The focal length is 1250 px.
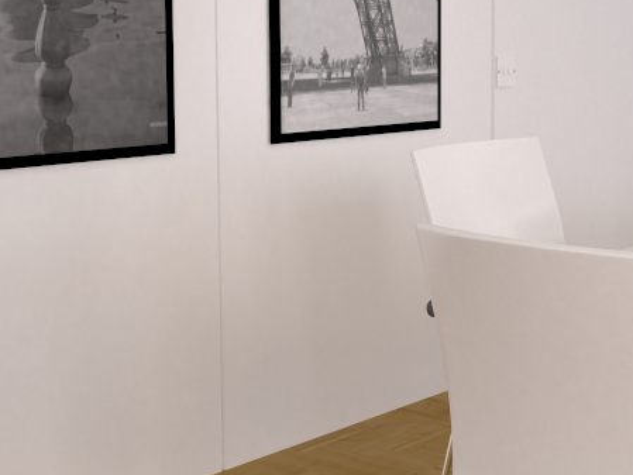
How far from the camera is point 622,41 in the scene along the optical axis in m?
4.88

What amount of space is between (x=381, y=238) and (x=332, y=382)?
47 centimetres

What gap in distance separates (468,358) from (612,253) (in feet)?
1.02

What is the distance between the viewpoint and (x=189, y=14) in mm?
3181

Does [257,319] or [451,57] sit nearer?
[257,319]

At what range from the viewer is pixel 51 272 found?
2.94m

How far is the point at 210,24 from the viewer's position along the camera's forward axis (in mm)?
3238

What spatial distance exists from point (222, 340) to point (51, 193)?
0.71m

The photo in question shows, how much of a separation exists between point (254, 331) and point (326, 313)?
0.99 feet

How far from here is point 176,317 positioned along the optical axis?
3.25m

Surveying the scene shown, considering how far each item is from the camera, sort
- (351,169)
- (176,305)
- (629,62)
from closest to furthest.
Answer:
(176,305), (351,169), (629,62)

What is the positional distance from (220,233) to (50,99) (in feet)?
2.21

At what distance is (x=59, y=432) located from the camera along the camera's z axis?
301 centimetres

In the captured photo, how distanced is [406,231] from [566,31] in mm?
1144

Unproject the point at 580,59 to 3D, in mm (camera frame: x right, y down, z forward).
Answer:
(987, -665, 4647)

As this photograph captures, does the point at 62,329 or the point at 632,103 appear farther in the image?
the point at 632,103

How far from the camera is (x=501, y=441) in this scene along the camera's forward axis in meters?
1.61

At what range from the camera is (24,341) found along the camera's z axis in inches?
114

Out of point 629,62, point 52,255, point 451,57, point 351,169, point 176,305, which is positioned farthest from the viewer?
point 629,62

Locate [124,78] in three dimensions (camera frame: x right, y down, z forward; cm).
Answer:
(-47, -39, 302)

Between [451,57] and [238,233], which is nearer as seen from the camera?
[238,233]

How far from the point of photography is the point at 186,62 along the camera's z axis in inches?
126

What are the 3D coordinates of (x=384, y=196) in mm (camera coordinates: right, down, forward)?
(208, -127, 3847)
